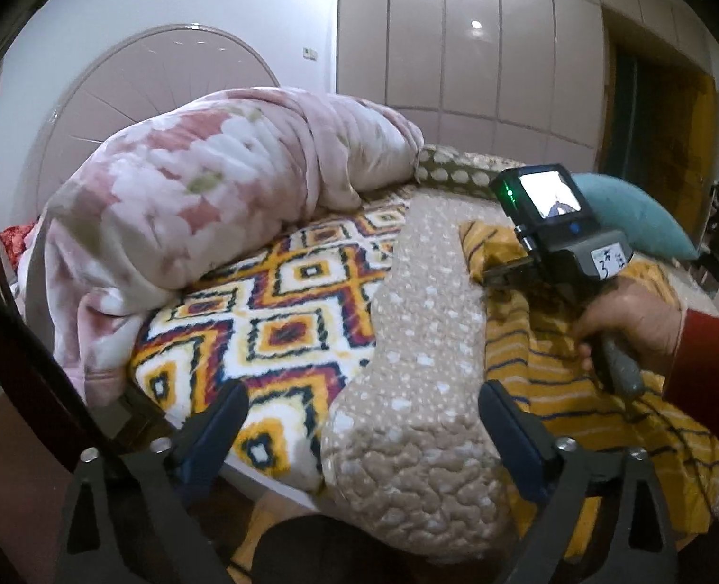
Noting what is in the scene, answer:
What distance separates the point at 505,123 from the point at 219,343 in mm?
2317

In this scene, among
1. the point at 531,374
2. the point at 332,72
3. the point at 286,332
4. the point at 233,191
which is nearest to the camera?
the point at 531,374

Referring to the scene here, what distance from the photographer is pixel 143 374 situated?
22.4cm

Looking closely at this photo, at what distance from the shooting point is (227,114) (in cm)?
34.4

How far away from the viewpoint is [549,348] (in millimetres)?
248

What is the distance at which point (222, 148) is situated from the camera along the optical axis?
1.085ft

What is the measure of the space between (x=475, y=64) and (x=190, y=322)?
2356 mm

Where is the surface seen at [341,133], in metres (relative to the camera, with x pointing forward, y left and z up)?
(0.454, 0.031, 0.276)

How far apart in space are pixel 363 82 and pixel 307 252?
7.309 feet

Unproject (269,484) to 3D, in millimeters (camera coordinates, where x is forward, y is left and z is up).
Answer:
(172, 67, -140)

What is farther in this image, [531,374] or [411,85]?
[411,85]

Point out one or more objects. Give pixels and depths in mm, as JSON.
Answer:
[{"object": "rolled pink floral blanket", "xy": [201, 195], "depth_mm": 311}, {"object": "diamond-patterned blanket", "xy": [272, 314], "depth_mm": 312}]

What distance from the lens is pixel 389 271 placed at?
381 mm

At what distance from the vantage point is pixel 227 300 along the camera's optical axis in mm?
335

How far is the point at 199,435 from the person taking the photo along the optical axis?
7.2 cm

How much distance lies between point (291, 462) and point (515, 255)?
14.72 inches

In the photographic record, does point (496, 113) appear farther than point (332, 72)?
No

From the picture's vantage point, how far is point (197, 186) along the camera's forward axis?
30.6 centimetres
